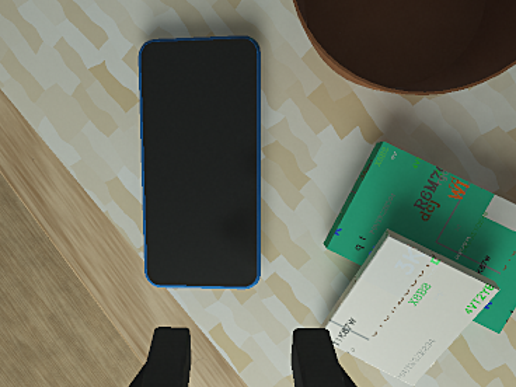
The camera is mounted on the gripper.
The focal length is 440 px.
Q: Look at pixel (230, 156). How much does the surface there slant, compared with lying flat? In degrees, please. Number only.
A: 0
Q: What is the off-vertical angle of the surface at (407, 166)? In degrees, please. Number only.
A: 90
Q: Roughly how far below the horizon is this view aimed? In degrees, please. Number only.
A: 86
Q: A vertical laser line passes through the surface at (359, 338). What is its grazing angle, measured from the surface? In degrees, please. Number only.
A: 72
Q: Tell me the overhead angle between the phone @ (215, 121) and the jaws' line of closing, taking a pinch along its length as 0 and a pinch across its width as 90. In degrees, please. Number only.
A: 89
